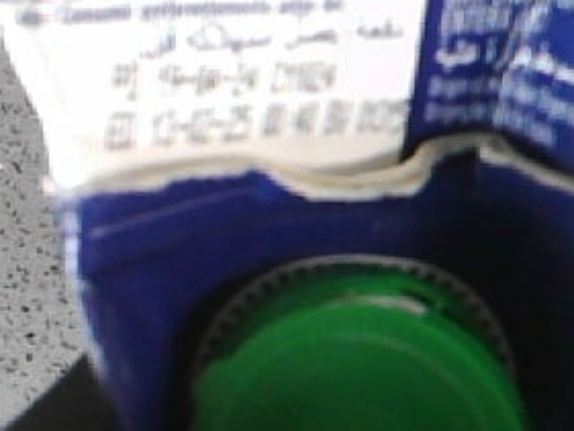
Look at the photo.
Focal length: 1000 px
* **the spot at pixel [421, 340] observed depth:** 0.084 metres
* **the spot at pixel [211, 72] camera depth:** 0.080 metres
* **point-to-point distance the spot at pixel [397, 166]–the spot at pixel [425, 270]:** 0.011 metres
* **camera depth of the spot at pixel [58, 411]:** 0.091 metres
* **range the spot at pixel [421, 340] to the spot at pixel [231, 211]:** 0.019 metres
